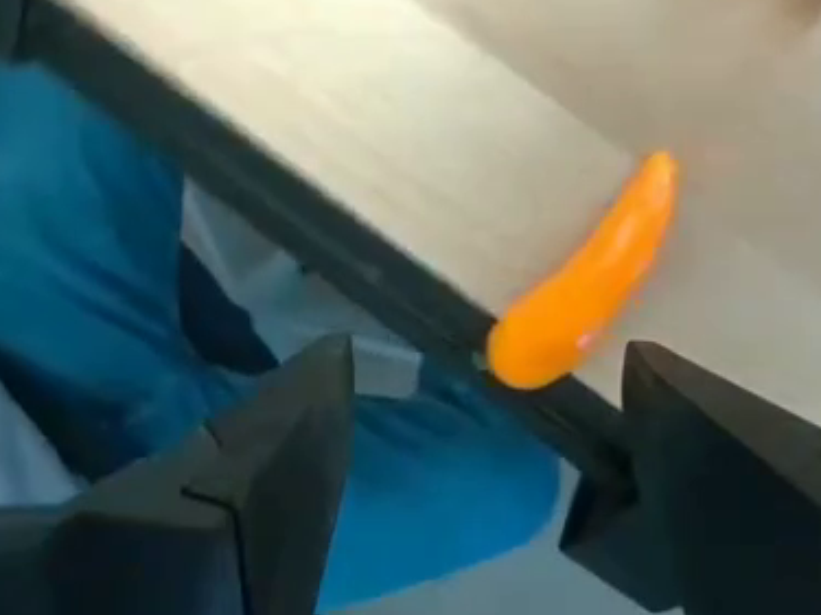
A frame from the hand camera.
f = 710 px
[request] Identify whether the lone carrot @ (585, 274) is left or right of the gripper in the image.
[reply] right
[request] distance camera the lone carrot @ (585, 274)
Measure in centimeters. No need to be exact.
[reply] 13
